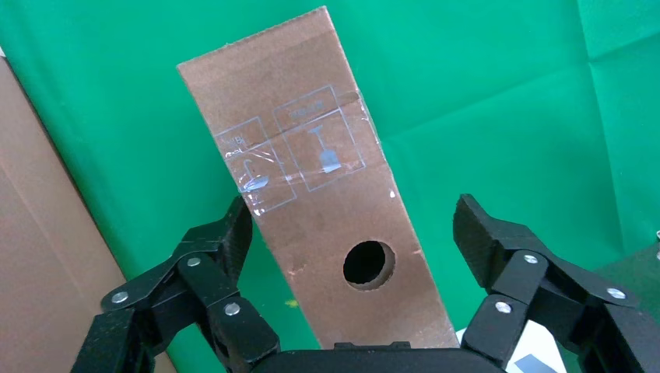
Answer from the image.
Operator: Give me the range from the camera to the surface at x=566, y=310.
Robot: The distance from the camera to the surface at x=566, y=310 is 100 mm.
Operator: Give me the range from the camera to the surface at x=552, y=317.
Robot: The distance from the camera to the surface at x=552, y=317 is 104 mm.
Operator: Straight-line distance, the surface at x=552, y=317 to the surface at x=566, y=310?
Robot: The actual distance between the surface at x=552, y=317 and the surface at x=566, y=310 is close to 5 mm.
